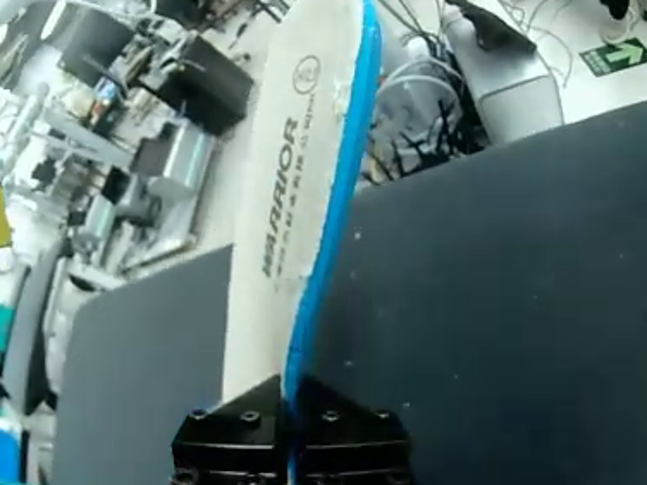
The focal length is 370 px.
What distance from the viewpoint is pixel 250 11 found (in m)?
3.28

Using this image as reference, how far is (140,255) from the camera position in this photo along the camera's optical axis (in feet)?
6.96

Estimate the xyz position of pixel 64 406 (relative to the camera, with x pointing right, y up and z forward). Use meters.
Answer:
(-0.481, -0.311, 0.505)

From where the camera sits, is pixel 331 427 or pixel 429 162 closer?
pixel 331 427

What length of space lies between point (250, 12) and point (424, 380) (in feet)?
13.25

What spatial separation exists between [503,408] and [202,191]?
6.847ft

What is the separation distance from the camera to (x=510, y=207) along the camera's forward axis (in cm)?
19.3

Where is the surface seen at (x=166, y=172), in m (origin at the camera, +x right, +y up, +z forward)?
(-0.845, 0.384, 1.818)

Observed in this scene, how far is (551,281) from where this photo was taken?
6.40 inches

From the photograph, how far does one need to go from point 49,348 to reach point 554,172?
1375mm

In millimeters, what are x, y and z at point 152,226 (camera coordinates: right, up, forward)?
(-1094, 110, 2156)

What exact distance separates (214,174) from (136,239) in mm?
770

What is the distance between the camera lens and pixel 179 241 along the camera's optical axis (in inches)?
72.42

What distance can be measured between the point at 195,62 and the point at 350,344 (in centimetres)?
214.9

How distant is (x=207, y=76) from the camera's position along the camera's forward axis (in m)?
1.94

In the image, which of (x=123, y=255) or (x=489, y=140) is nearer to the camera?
(x=489, y=140)

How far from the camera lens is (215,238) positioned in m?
1.75

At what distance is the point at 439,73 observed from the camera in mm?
873

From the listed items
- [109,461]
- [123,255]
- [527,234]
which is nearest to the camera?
[527,234]

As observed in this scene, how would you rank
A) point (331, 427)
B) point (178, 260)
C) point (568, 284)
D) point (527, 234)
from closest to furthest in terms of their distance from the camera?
point (331, 427), point (568, 284), point (527, 234), point (178, 260)

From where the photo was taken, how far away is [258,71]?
7.645 feet

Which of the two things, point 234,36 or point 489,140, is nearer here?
point 489,140

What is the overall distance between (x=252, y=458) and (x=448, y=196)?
0.648 feet
